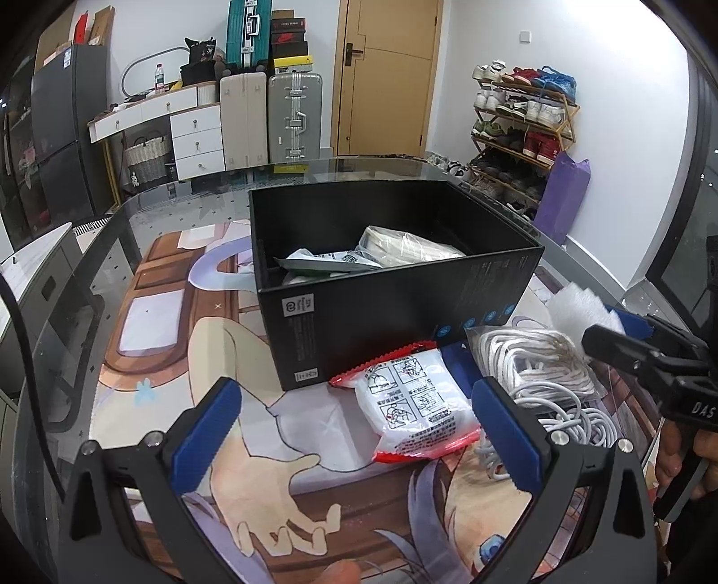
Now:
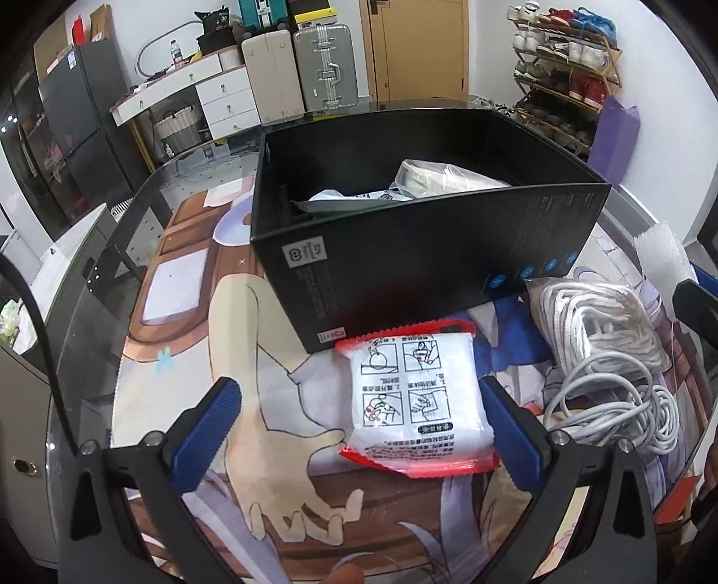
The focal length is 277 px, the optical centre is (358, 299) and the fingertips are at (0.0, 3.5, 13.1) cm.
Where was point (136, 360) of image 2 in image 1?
[113, 388]
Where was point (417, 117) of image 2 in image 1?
[382, 189]
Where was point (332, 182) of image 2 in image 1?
[304, 241]
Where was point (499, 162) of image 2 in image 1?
[449, 228]
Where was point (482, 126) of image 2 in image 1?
[437, 198]
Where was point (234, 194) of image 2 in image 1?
[207, 239]
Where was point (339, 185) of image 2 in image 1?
[310, 245]
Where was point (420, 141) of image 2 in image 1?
[383, 210]
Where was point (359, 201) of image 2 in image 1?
[331, 263]
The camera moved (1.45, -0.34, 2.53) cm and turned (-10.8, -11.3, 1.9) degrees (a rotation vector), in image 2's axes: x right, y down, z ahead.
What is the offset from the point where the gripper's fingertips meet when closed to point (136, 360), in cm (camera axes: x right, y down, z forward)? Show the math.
Match in image 1: (113, 388)
Lens distortion: too large to triangulate
Depth by eye ~ 14.0 cm
Right of the camera ~ -15.2 cm
Down from the camera ~ 4.2 cm
From the fingertips = (right, down, depth) - fingertips = (-15.2, 4.2, 14.0) - (0.0, 3.5, 13.1) = (-15.2, 0.7, 0.9) cm
Between the fingers? no
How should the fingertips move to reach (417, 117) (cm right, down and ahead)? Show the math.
Match in image 1: (382, 189)
Lens distortion: too large to triangulate
Depth by eye ~ 16.1 cm
Right of the camera ~ 4.2 cm
Down from the camera ~ -12.7 cm
From the fingertips = (right, down, depth) - fingertips = (4.2, -12.7, 16.1) - (0.0, 3.5, 13.1) = (4.2, -16.2, 3.0) cm
Between the fingers? no
